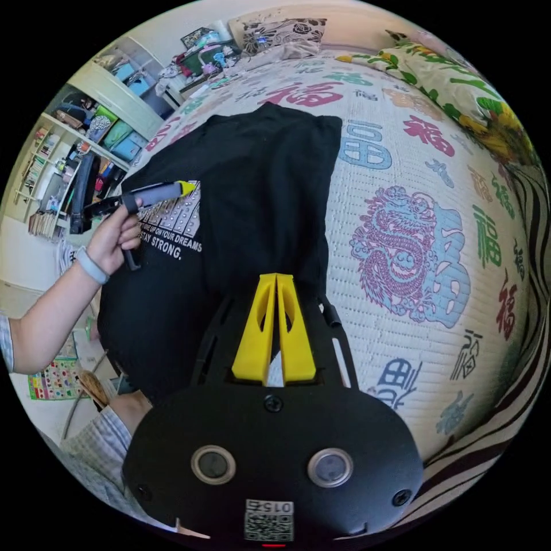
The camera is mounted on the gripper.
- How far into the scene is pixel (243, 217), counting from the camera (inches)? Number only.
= 8.4
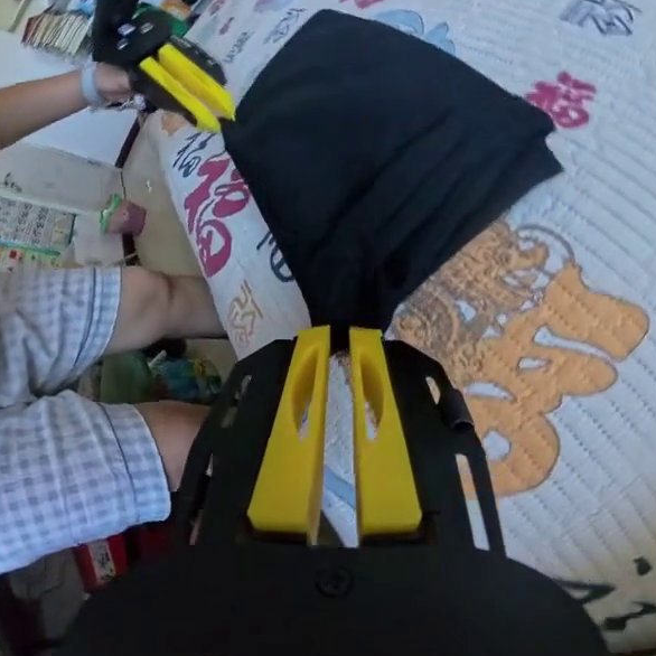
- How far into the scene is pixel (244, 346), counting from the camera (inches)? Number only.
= 12.1
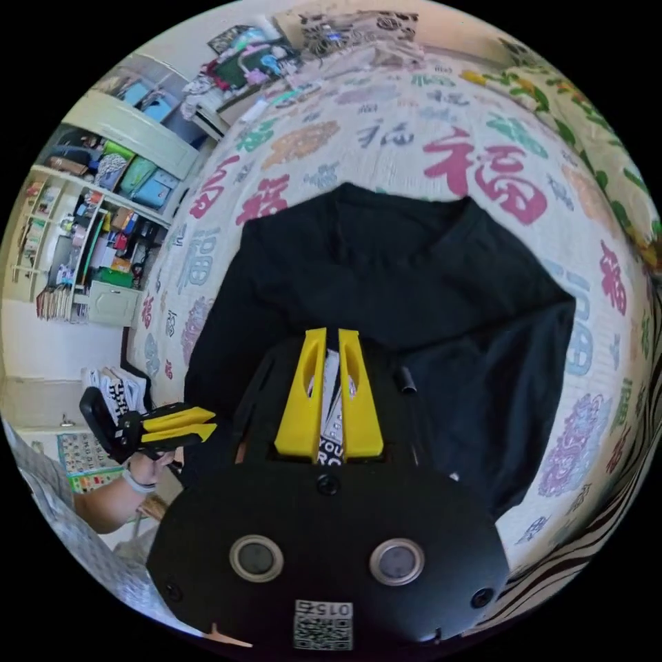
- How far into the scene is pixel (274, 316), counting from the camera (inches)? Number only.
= 10.4
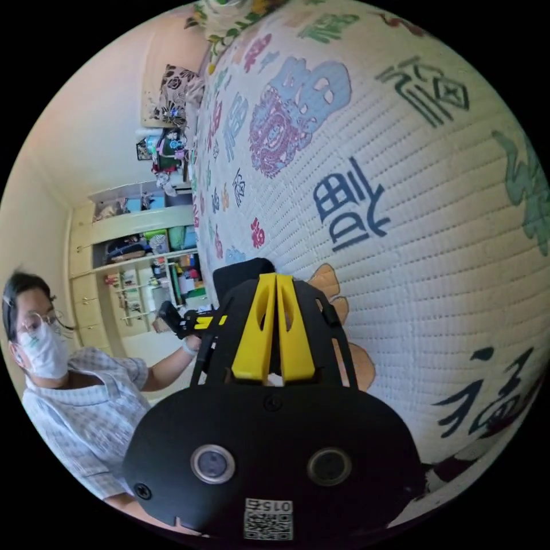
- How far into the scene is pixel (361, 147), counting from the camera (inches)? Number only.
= 3.5
